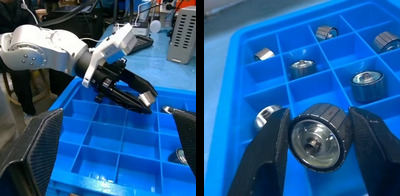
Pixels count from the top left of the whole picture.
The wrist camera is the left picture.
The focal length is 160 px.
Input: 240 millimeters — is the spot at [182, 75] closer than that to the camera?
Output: no
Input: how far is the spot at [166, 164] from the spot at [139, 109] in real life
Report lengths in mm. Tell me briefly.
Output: Just about 89 millimeters.
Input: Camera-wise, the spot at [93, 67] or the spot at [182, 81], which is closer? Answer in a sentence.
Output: The spot at [93, 67] is in front.
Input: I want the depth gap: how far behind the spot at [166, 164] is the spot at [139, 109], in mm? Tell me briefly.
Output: Estimated 52 millimeters.
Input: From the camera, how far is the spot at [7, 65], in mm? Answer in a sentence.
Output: The depth is 257 millimeters.
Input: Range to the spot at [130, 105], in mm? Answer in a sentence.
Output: It's roughly 259 millimeters from the lens.
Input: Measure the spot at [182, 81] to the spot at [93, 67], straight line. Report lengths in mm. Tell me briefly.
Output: About 330 millimeters.
